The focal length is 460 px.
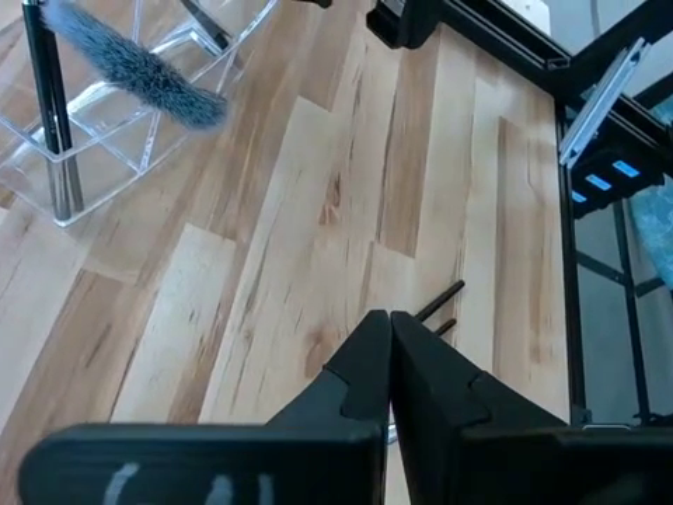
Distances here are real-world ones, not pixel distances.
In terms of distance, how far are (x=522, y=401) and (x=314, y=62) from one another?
38.4 centimetres

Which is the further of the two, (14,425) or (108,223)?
(108,223)

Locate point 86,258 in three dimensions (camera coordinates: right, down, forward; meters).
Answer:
(-0.142, 0.004, 0.262)

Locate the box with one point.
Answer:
(114, 98)

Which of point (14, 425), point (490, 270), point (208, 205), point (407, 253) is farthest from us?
point (490, 270)

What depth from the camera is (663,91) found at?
86.90 inches

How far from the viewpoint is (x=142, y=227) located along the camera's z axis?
282 millimetres

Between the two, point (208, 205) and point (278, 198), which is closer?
point (208, 205)

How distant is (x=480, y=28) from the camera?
50.7 cm

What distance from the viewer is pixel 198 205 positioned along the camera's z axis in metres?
0.303

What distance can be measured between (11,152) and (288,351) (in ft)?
0.650

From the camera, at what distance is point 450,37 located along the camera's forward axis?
50.4 centimetres

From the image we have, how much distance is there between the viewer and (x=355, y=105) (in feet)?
1.315

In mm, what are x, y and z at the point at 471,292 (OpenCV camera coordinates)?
(118, 35, 390)

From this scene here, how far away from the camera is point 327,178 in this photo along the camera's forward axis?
0.359 m

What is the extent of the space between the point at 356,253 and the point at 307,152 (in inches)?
3.50

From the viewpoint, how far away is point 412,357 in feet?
0.263

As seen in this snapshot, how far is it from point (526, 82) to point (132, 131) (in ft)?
1.511
